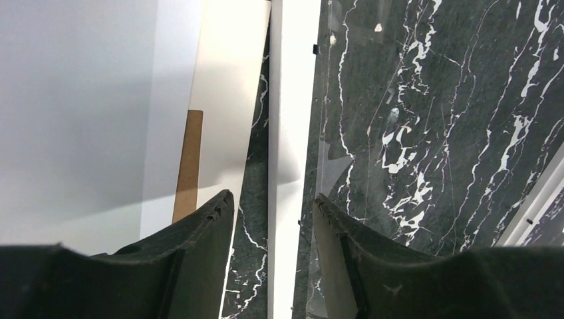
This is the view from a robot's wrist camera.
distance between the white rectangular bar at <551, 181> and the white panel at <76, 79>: 17.8 inches
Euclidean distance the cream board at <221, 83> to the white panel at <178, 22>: 1.2 inches
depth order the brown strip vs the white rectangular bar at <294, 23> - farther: the brown strip
